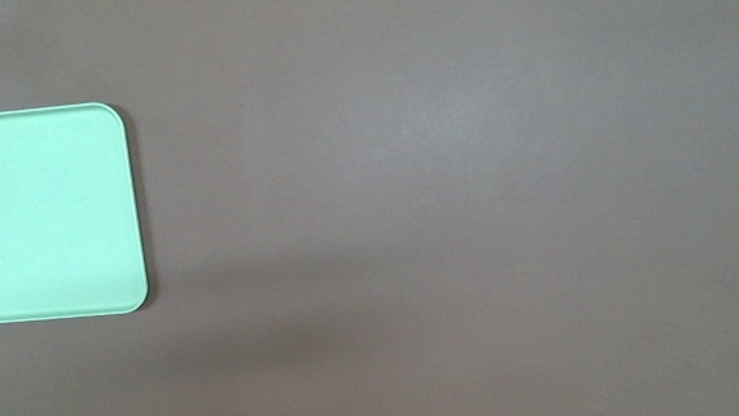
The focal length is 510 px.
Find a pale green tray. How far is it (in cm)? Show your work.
Position in the image: (33, 238)
Edges: (20, 111), (36, 317)
Span in pixels = √((36 - 20)² + (317 - 111)²) = 207 px
Actual span ≈ 26.5 cm
Distance = focal length · actual span / span in pixels = 510 · 26.5 / 207 = 65.3 cm
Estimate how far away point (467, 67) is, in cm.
60.2
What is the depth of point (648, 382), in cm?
65.4
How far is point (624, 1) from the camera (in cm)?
58.4
